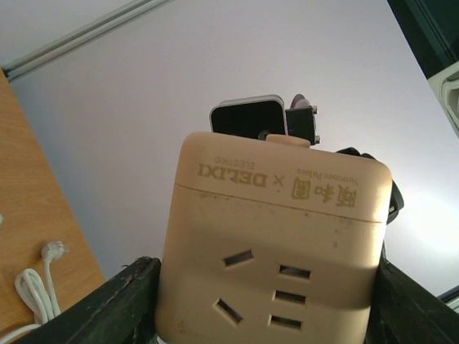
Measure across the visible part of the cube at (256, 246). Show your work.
Real span ≈ 5.3 cm
Edge pixels: (167, 232), (376, 267)
Apparent span = √((376 - 167)² + (267 - 232)²) = 212 px
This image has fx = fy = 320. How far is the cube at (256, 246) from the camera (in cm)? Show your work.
Distance = focal length · real span / apparent span = 320 · 5.3 / 212 = 8.0 cm
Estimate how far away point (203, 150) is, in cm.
8.1
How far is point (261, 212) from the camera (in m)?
0.079
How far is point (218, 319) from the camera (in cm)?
7.9
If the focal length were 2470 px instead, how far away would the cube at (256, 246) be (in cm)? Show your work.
Distance = focal length · real span / apparent span = 2470 · 5.3 / 212 = 61.8 cm
